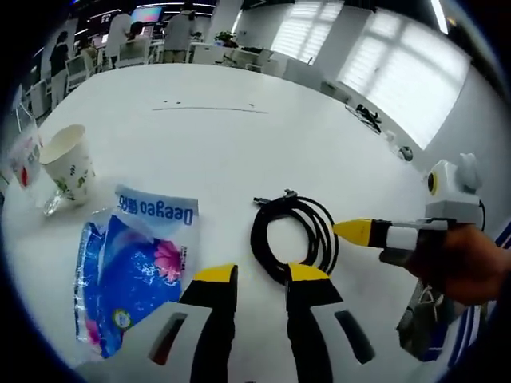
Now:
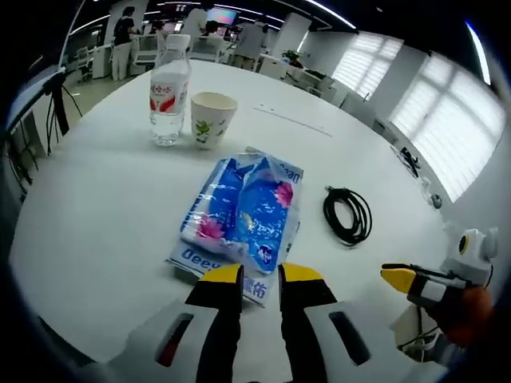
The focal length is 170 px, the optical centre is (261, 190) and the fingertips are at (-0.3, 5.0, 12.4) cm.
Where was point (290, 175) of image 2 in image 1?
[178, 215]
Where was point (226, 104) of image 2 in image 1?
[70, 142]
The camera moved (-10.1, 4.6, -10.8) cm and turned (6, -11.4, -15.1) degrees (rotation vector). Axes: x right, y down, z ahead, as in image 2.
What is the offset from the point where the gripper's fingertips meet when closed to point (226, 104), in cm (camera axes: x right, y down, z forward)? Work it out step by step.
Same point in image 1: (70, 142)
Lens distortion: too large to triangulate
Estimated depth ≈ 24.6 cm
Right of the camera ≈ -5.7 cm
Down from the camera ≈ -14.0 cm
From the fingertips = (right, down, depth) - fingertips = (-5.7, -14.0, 24.6) - (-0.3, 5.0, 12.4) = (-5.4, -19.0, 12.2) cm
Is that point where the fingertips would close? no
